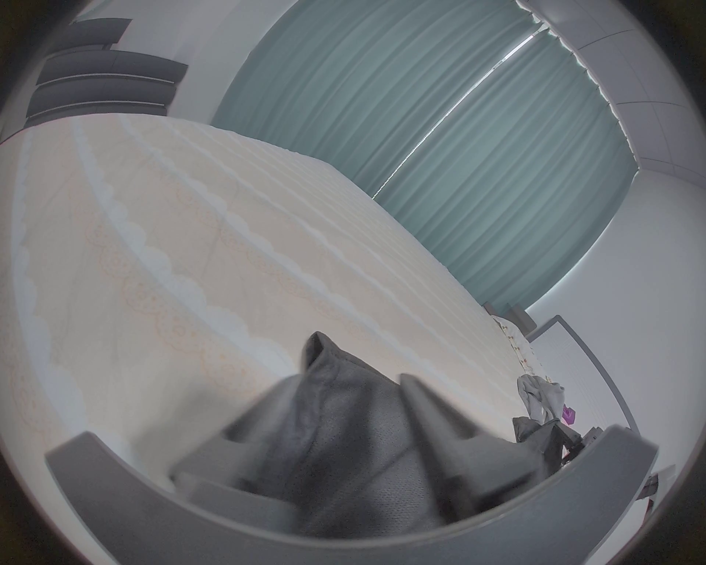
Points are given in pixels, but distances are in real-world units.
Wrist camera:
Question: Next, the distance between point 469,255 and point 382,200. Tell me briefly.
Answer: As the crow flies, point 469,255 to point 382,200 is 788mm.

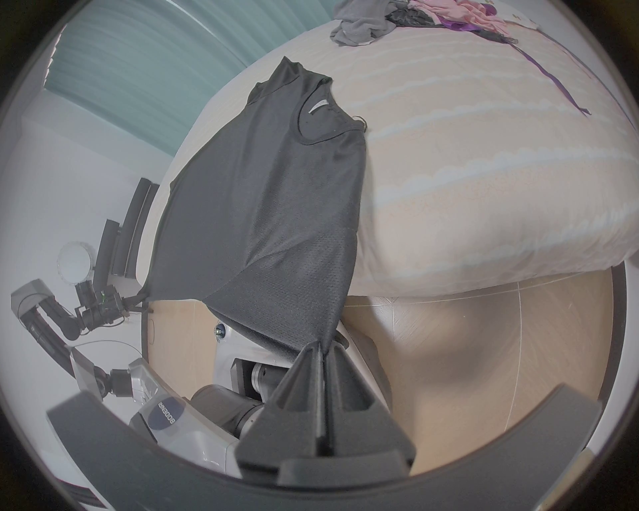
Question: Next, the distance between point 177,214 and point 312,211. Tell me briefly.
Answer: As the crow flies, point 177,214 to point 312,211 is 408mm.

